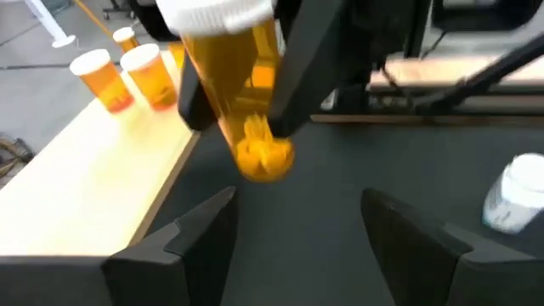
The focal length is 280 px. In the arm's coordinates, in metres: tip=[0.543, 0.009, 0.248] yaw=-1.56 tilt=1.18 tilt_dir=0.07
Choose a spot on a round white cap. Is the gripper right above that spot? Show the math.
Round white cap: pixel (93, 59)
Going straight down, the gripper lands at: (299, 204)
Offset right in the picture ≈ -0.232 m
Offset up in the picture ≈ 0.254 m
Picture right, in the arm's axes = (cos(yaw), sin(yaw)) = (cos(-1.56), sin(-1.56)) = (0.011, -1.000)
Picture up, in the arm's axes = (-sin(yaw), cos(yaw)) = (1.000, 0.011)
Move = offset right × picture right + offset up × picture up = -0.232 × (0.011, -1.000) + 0.254 × (1.000, 0.011) = (0.251, 0.235) m
Target = tip + move = (0.543, 0.009) + (0.251, 0.235) = (0.794, 0.244) m
Length of the move = √(0.251² + 0.235²) = 0.344 m
Lined up (within 0.02 m)? 0.344 ≥ 0.02, so no
